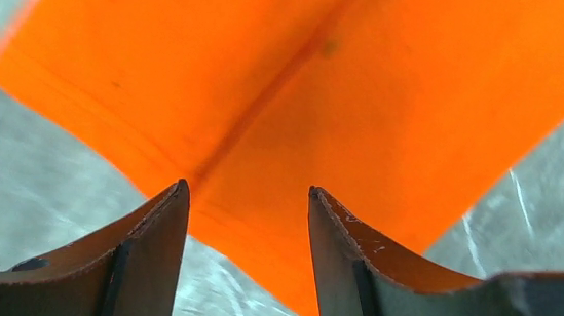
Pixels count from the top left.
The side offset from the fingertips to the orange cloth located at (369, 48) works out to two inches right.
